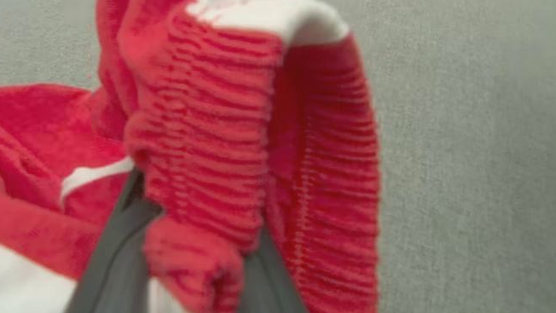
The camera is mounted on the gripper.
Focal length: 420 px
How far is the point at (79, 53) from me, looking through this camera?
27.4 cm or so.

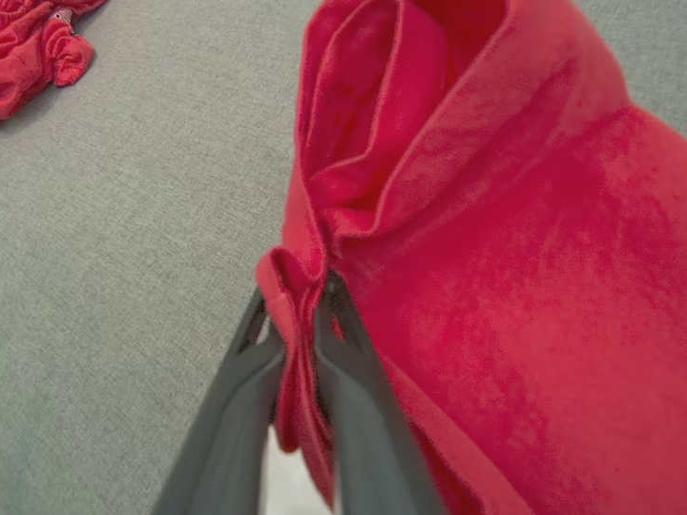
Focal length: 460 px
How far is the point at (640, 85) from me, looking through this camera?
21.7 cm or so.

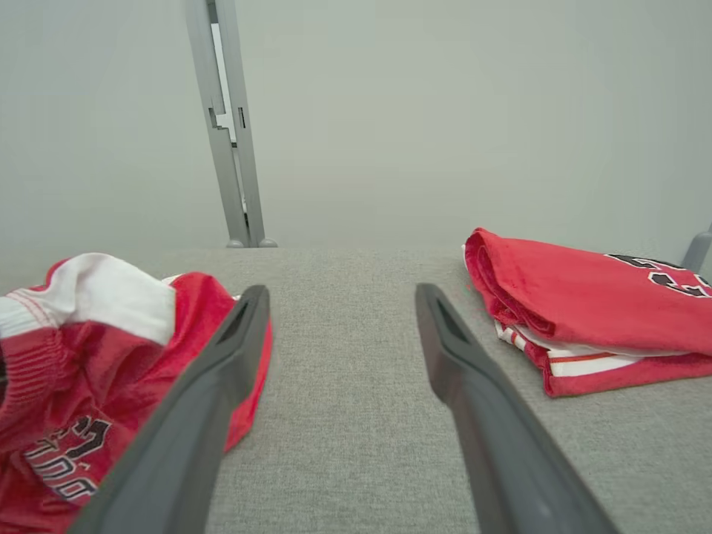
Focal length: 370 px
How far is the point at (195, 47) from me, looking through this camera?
60.2 cm or so.

